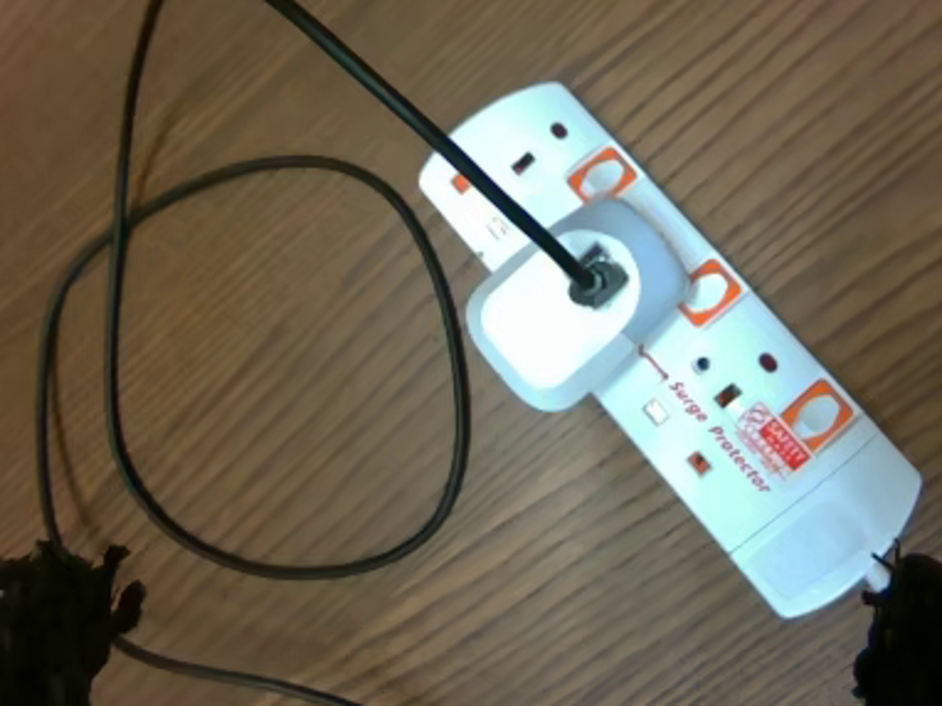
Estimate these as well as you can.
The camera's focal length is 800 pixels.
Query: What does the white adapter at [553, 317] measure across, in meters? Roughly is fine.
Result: About 0.05 meters.
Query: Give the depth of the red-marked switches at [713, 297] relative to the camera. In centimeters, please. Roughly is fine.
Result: About 27 centimeters.
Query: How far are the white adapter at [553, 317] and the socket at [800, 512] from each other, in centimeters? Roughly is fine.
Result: About 10 centimeters.
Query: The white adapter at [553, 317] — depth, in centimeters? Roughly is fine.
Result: About 25 centimeters.
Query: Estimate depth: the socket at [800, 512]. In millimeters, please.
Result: About 260 millimeters.
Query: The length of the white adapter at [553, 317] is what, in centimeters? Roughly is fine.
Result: About 7 centimeters.
